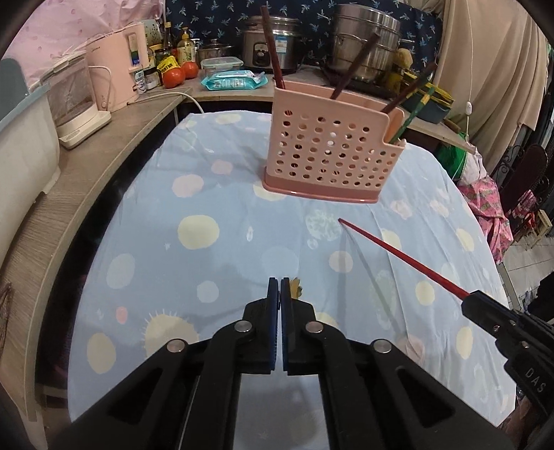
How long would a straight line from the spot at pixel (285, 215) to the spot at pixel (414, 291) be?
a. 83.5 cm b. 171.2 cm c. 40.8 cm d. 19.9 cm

d. 19.9 cm

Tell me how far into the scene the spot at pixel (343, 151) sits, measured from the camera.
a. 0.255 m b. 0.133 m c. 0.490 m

a. 0.255 m

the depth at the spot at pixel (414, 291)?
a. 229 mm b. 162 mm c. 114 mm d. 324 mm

a. 229 mm

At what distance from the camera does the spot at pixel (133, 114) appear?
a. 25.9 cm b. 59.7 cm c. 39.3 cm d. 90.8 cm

c. 39.3 cm

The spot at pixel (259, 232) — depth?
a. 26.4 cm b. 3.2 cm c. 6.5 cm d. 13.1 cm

a. 26.4 cm

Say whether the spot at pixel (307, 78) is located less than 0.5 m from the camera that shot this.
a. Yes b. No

b. No

